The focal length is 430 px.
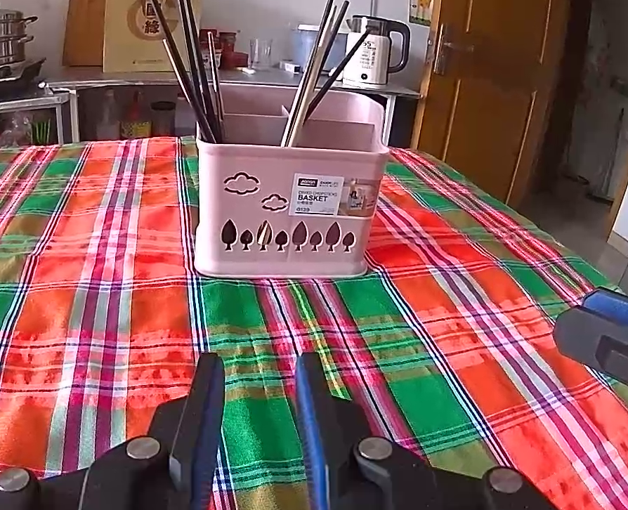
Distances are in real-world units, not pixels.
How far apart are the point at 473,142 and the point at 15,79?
1.62 meters

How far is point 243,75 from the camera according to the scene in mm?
1263

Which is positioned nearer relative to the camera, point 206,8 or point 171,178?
point 171,178

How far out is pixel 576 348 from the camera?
13.2 cm

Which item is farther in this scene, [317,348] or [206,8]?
[206,8]

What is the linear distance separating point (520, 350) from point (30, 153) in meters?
0.65

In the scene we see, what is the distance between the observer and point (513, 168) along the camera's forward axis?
1807mm

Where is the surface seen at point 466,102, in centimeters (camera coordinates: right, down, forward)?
(58.5, -56.6, 149.1)

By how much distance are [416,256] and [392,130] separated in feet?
3.82

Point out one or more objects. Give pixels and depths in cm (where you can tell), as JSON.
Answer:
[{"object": "white kettle", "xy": [374, 50], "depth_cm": 124.7}, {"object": "wooden door", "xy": [494, 1], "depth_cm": 131.3}, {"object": "pink utensil basket", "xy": [290, 211], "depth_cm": 33.0}, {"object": "counter", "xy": [100, 81], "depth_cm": 102.7}, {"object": "cutting board", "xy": [100, 8]}, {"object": "plaid-covered table", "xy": [23, 360], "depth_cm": 22.3}]

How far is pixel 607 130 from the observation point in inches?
123.58

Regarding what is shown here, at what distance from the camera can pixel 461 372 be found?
11.12 inches

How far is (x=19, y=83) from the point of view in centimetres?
95.8

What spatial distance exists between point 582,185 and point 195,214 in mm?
3842

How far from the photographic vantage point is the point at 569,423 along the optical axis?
246 millimetres

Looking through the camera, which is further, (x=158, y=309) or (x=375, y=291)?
(x=375, y=291)

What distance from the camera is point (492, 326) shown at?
0.33 m

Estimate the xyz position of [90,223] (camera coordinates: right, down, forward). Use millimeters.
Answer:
(-215, -30, 377)
